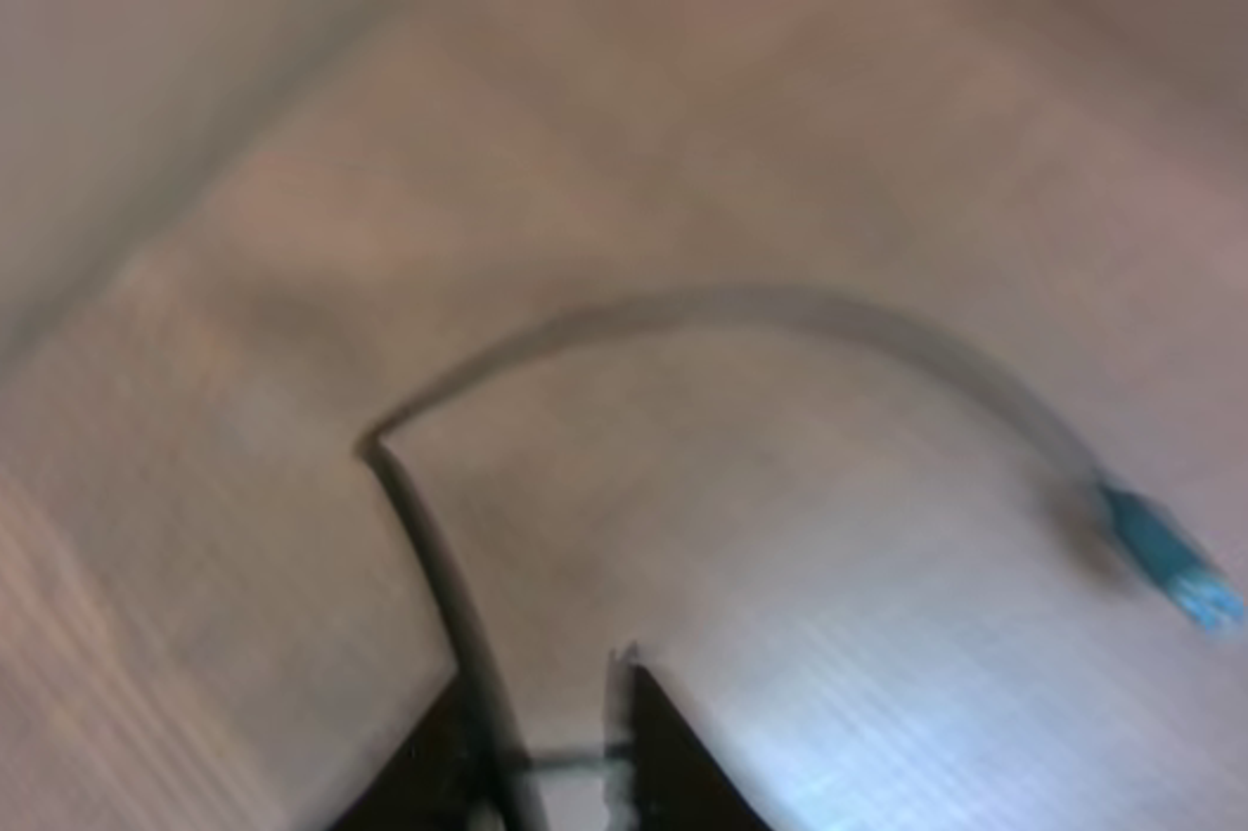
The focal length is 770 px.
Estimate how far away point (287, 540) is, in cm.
26.2
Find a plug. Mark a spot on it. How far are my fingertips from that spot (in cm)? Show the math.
Where the fingertips would meet: at (556, 699), depth ≈ 9.5 cm
Plug: at (1168, 559), depth ≈ 23.6 cm
Forward = object depth - fingertip depth = 23.6 - 9.5 = 14.1 cm
Right of the fingertips ≈ 18.8 cm
Down from the fingertips ≈ 0.7 cm
Straight-line distance = √(forward² + right² + down²) = √(14.1² + 18.8² + 0.7²) = 23.5 cm
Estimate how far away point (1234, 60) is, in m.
0.250
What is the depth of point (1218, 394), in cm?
24.6
